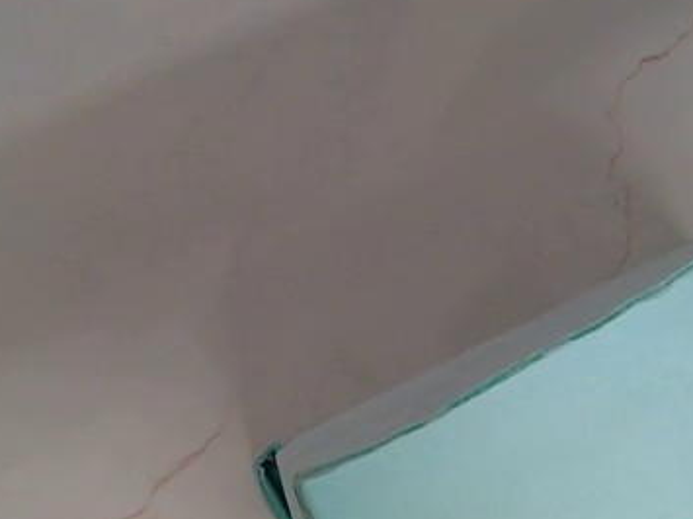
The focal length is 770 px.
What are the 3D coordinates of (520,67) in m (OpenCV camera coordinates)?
(0.058, -0.064, 0.263)

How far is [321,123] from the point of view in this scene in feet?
0.819

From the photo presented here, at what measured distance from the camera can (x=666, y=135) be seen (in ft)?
0.856

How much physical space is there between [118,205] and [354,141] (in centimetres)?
7.7

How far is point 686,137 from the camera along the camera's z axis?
0.261m

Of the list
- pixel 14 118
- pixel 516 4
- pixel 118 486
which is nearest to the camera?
pixel 118 486

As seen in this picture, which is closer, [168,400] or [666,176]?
[168,400]

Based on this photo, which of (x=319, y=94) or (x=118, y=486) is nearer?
(x=118, y=486)

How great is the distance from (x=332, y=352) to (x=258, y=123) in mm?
77

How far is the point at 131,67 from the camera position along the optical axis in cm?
24.9

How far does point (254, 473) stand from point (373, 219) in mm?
85

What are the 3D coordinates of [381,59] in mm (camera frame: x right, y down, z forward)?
(11, -66, 259)

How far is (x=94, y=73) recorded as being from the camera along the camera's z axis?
0.247 metres

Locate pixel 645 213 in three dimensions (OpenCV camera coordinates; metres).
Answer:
(0.097, -0.015, 0.252)

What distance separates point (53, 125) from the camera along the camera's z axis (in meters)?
0.241

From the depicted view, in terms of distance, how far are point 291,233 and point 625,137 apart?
0.116 m

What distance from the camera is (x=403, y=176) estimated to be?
9.74 inches

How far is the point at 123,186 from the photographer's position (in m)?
0.237

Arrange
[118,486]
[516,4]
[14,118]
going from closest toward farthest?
[118,486] < [14,118] < [516,4]

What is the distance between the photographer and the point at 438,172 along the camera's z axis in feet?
0.817

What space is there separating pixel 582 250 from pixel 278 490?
121 mm

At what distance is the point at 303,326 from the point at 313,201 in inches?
1.57

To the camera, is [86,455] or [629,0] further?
[629,0]
